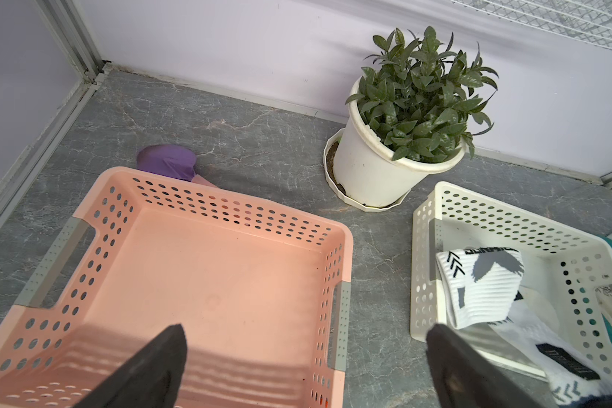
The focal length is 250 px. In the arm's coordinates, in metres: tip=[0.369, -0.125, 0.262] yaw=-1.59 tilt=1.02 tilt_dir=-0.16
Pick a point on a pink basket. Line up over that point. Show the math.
Pink basket: pixel (222, 262)
Going straight down, the gripper lands at: (257, 350)
Offset right in the picture ≈ -0.055 m
Offset up in the picture ≈ 0.097 m
Picture right, in the arm's axes = (cos(yaw), sin(yaw)) = (cos(-1.59), sin(-1.59)) = (-0.019, -1.000)
Picture up, in the arm's axes = (-sin(yaw), cos(yaw)) = (1.000, -0.019)
Move = offset right × picture right + offset up × picture up = -0.055 × (-0.019, -1.000) + 0.097 × (1.000, -0.019) = (0.098, 0.053) m
Goal = tip + move = (0.369, -0.125) + (0.098, 0.053) = (0.467, -0.072) m
Distance to move = √(0.098² + 0.053²) = 0.111 m
Already lined up (within 0.02 m)? 0.111 ≥ 0.02, so no
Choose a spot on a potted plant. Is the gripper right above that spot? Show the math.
Potted plant: pixel (407, 136)
Going straight down, the gripper lands at: (257, 350)
Offset right in the picture ≈ 0.150 m
Offset up in the picture ≈ 0.206 m
Picture right, in the arm's axes = (cos(yaw), sin(yaw)) = (cos(-1.59), sin(-1.59)) = (-0.019, -1.000)
Picture up, in the arm's axes = (-sin(yaw), cos(yaw)) = (1.000, -0.019)
Move = offset right × picture right + offset up × picture up = 0.150 × (-0.019, -1.000) + 0.206 × (1.000, -0.019) = (0.203, -0.154) m
Goal = tip + move = (0.369, -0.125) + (0.203, -0.154) = (0.572, -0.279) m
Distance to move = √(0.203² + (-0.154)²) = 0.255 m
Lined up (within 0.02 m)? 0.255 ≥ 0.02, so no
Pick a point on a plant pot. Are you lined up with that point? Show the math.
Plant pot: pixel (375, 181)
Going straight down, the gripper lands at: (257, 350)
Offset right in the picture ≈ 0.145 m
Offset up in the picture ≈ 0.195 m
Picture right, in the arm's axes = (cos(yaw), sin(yaw)) = (cos(-1.59), sin(-1.59)) = (-0.019, -1.000)
Picture up, in the arm's axes = (-sin(yaw), cos(yaw)) = (1.000, -0.019)
Move = offset right × picture right + offset up × picture up = 0.145 × (-0.019, -1.000) + 0.195 × (1.000, -0.019) = (0.192, -0.149) m
Goal = tip + move = (0.369, -0.125) + (0.192, -0.149) = (0.561, -0.274) m
Distance to move = √(0.192² + (-0.149)²) = 0.243 m
Lined up (within 0.02 m)? 0.243 ≥ 0.02, so no
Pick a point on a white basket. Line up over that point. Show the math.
White basket: pixel (476, 221)
Going straight down, the gripper lands at: (257, 350)
Offset right in the picture ≈ 0.355 m
Offset up in the picture ≈ 0.179 m
Picture right, in the arm's axes = (cos(yaw), sin(yaw)) = (cos(-1.59), sin(-1.59)) = (-0.019, -1.000)
Picture up, in the arm's axes = (-sin(yaw), cos(yaw)) = (1.000, -0.019)
Move = offset right × picture right + offset up × picture up = 0.355 × (-0.019, -1.000) + 0.179 × (1.000, -0.019) = (0.172, -0.358) m
Goal = tip + move = (0.369, -0.125) + (0.172, -0.358) = (0.541, -0.483) m
Distance to move = √(0.172² + (-0.358)²) = 0.397 m
Already lined up (within 0.02 m)? 0.397 ≥ 0.02, so no
